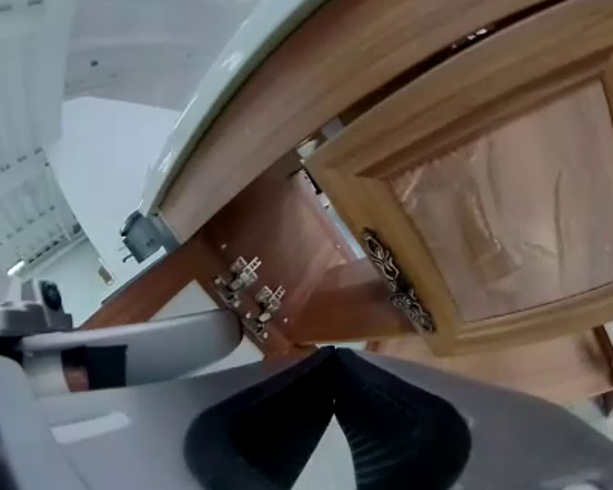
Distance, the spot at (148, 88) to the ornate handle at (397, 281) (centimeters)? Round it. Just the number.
547
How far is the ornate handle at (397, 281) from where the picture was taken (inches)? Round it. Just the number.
7
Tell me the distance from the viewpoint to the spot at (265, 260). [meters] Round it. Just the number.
0.42
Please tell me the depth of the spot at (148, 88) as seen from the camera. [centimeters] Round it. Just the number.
350
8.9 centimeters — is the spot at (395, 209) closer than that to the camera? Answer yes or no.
no
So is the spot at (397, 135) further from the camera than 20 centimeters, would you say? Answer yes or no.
no
